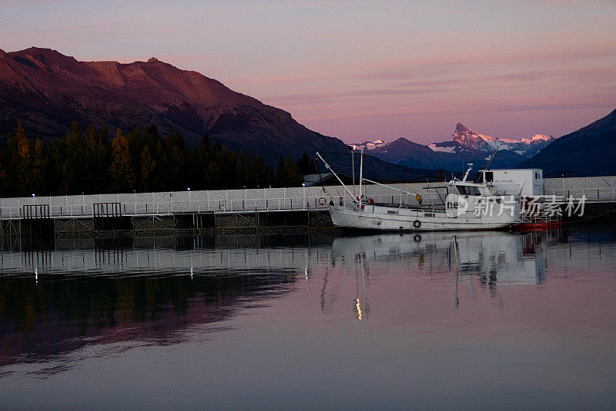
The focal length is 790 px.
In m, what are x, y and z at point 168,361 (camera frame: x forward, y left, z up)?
(22.09, 3.90, -4.34)

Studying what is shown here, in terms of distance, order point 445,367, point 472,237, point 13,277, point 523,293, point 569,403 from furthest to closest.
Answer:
point 472,237, point 13,277, point 523,293, point 445,367, point 569,403

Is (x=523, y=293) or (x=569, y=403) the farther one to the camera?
(x=523, y=293)

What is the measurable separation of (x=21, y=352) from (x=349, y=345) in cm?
1001

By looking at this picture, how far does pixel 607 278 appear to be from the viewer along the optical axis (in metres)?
37.8

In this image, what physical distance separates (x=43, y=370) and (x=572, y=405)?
13638mm

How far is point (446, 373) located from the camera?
19844 mm

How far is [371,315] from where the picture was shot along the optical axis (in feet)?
93.8

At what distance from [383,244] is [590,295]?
117 ft

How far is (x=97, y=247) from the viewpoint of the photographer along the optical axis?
78438mm

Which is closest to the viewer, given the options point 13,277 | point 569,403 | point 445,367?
point 569,403

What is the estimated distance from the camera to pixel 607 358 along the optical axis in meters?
20.8

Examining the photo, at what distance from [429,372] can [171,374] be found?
6.66 meters

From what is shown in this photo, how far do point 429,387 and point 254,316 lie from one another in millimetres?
11830

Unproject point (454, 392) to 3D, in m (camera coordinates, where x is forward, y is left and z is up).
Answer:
(18.27, -3.39, -4.30)

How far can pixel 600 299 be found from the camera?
31.0 meters

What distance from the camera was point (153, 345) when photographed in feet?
80.0

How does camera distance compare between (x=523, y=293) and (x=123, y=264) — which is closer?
(x=523, y=293)

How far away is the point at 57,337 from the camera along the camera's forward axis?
26.5m

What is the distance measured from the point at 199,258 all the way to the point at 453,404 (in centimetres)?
4290

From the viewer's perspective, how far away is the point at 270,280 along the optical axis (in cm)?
4175

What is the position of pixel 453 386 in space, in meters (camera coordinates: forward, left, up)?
(18.69, -3.45, -4.27)

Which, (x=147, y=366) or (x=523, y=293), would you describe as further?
(x=523, y=293)
